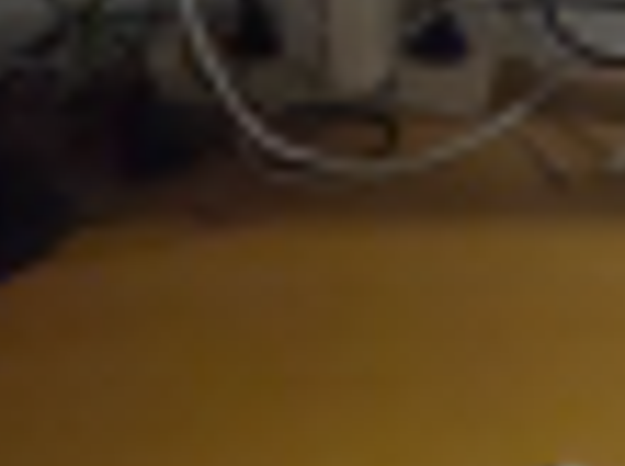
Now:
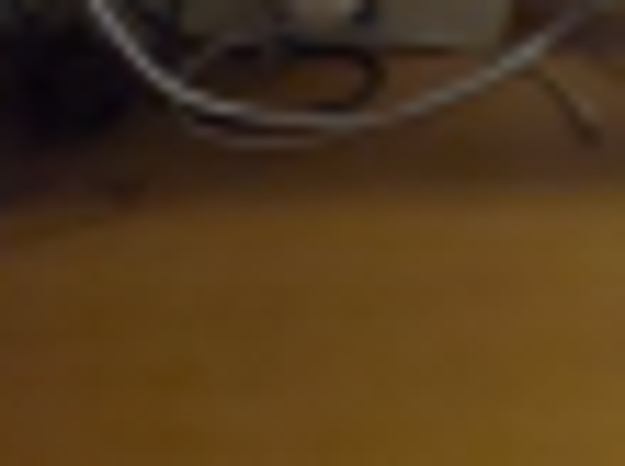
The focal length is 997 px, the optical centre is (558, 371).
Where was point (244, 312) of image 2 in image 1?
[323, 299]
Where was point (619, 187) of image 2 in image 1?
[583, 218]
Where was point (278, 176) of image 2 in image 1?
[331, 207]
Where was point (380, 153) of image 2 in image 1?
[406, 192]
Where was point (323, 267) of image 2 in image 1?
[376, 270]
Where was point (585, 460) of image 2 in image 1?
[569, 389]
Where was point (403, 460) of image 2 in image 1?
[449, 389]
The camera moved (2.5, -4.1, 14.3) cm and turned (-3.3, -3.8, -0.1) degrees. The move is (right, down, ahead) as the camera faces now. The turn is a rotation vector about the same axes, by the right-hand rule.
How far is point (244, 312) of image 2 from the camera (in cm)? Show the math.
Match in image 1: (323, 299)
Lens distortion: too large to triangulate
Depth ≈ 32.3 cm
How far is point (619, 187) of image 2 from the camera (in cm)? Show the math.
Match in image 1: (583, 218)
Lens distortion: small
With the camera's turn undone = (583, 218) rotated by (3.3, 3.8, 0.1) degrees = (650, 158)
Shift in x = 650 − 619 = 31 px
Pixels from centre = 650 − 558 = 92 px
Depth = (focal length × move right − pixels from centre × move ahead) / shift = (997 × 2.5 − 92 × 14.3) / 31 = (2492.5 − 1315.6) / 31 = 1176.9 / 31 = 38.0 cm
